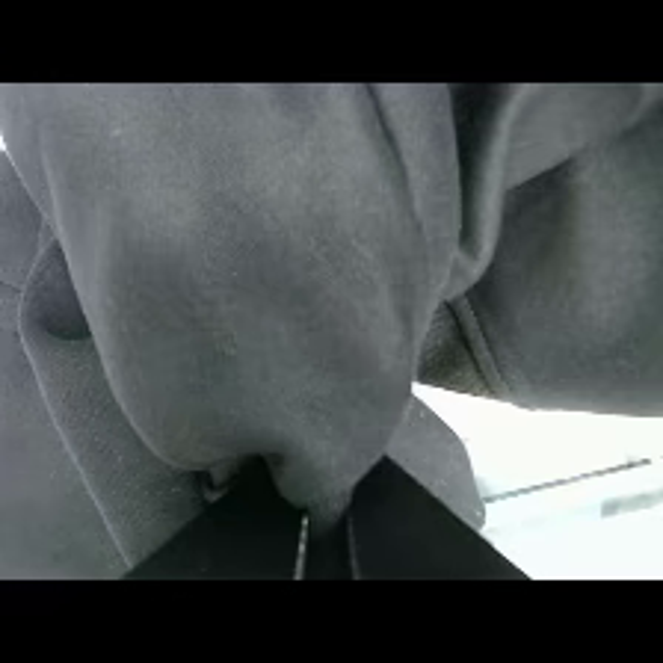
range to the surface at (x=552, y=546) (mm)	307
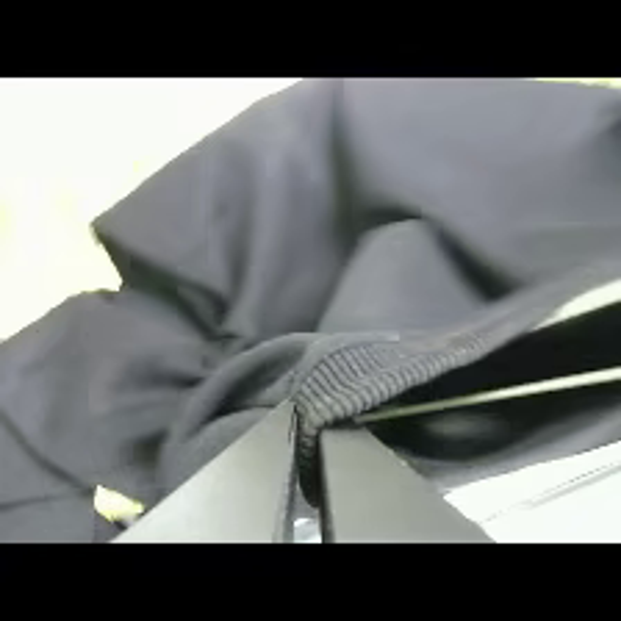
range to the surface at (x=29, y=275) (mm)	415
